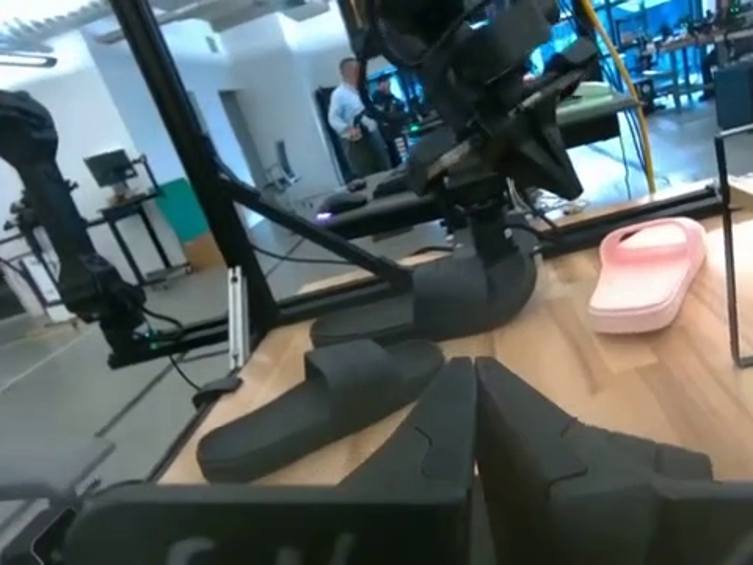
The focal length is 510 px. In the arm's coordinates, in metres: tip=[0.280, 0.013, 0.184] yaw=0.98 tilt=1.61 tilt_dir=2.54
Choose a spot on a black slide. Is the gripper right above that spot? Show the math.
Black slide: at (366, 379)
Where the gripper would land: below the picture
Offset right in the picture ≈ -0.116 m
Offset up in the picture ≈ 0.311 m
Picture right, in the arm's axes = (cos(yaw), sin(yaw)) = (cos(0.98), sin(0.98)) = (0.557, 0.830)
Picture up, in the arm's axes = (-sin(yaw), cos(yaw)) = (-0.830, 0.557)
Move = offset right × picture right + offset up × picture up = -0.116 × (0.557, 0.830) + 0.311 × (-0.830, 0.557) = (-0.323, 0.077) m
Target = tip + move = (0.280, 0.013) + (-0.323, 0.077) = (-0.043, 0.090) m
Distance to move = √((-0.323)² + 0.077²) = 0.332 m
Lined up (within 0.02 m)? 0.332 ≥ 0.02, so no
